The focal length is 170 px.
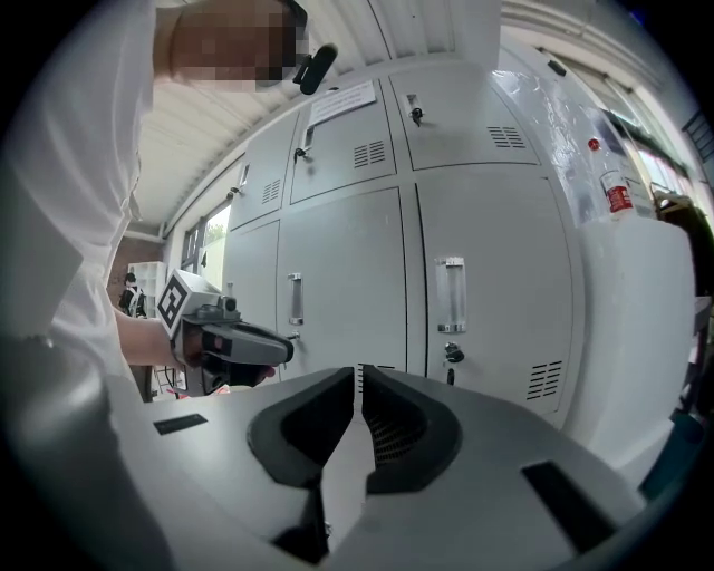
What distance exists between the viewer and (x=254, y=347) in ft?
0.51

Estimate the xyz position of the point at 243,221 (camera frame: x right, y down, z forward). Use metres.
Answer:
(-0.357, -0.202, 0.450)

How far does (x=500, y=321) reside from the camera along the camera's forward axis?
0.20 m

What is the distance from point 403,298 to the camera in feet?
0.88

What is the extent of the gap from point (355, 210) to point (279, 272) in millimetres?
221

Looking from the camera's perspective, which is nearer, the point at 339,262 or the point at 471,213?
the point at 471,213

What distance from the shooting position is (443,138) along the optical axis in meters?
0.25

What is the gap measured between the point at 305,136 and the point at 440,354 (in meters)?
0.62

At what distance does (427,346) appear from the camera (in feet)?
0.81

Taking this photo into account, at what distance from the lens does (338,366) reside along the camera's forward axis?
30.0 cm

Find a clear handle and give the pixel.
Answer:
(452, 294)

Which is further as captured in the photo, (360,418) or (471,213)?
(360,418)

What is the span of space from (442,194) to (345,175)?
204 mm

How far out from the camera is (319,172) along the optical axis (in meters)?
0.35

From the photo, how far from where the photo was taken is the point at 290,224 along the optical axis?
1.207 feet

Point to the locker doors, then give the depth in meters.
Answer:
(491, 279), 0.207 meters

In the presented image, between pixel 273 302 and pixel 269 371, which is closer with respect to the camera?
pixel 269 371

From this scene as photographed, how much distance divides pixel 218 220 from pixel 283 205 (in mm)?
2486

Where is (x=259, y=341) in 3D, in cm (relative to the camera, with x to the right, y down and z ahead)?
(-10.3, 5.9, 15.7)
